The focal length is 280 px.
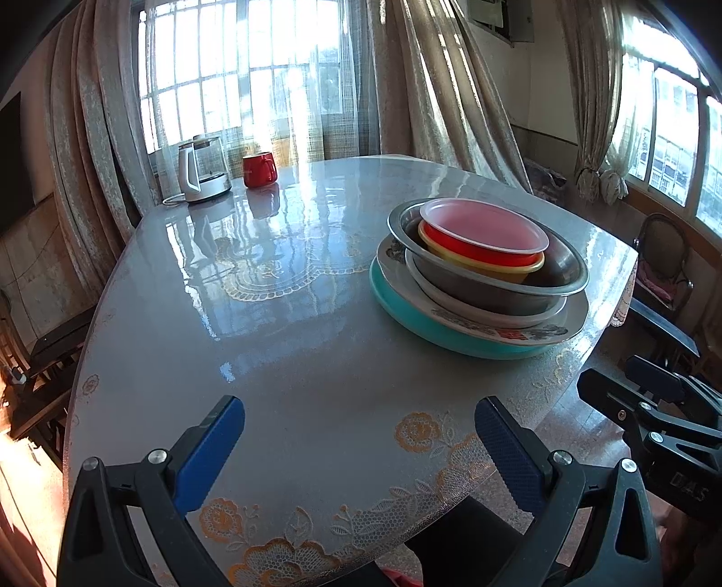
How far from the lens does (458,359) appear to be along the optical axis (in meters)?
0.195

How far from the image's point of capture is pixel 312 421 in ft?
0.527

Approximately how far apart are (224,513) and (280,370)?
10.8cm

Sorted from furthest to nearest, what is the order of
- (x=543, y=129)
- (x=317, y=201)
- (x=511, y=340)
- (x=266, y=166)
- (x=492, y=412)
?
(x=543, y=129) → (x=266, y=166) → (x=317, y=201) → (x=511, y=340) → (x=492, y=412)

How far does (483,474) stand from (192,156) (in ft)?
2.461

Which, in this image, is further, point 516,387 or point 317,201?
point 317,201

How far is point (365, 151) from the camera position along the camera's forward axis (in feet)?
3.896

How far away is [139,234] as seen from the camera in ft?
1.544

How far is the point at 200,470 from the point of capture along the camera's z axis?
0.219ft

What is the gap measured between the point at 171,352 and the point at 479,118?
154.4cm

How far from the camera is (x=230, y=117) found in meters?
1.017

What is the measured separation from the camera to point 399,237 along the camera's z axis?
0.607 feet

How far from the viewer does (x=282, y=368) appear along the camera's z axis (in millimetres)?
193

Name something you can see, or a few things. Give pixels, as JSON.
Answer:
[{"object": "glossy lace-covered round worktop", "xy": [280, 325]}]

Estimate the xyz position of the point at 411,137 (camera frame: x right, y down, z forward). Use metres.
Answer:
(0.249, -0.835, 1.097)

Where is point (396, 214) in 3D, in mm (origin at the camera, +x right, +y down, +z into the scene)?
(32, -84, 220)

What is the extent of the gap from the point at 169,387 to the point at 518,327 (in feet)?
0.865

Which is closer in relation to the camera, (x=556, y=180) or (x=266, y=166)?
(x=266, y=166)
